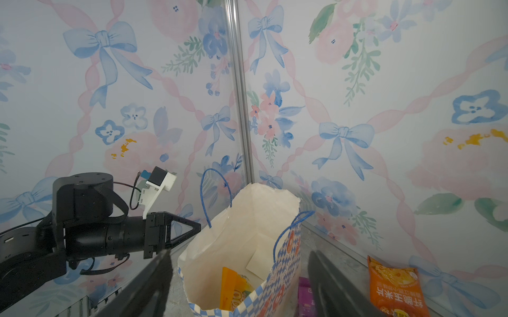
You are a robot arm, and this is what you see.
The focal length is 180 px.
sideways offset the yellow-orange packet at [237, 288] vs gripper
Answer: left: 0.016 m
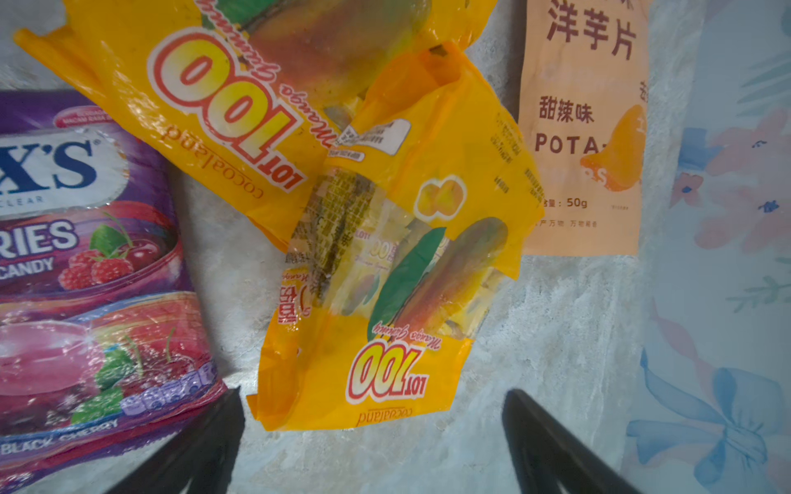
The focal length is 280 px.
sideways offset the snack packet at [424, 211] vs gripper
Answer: right: 0.016 m
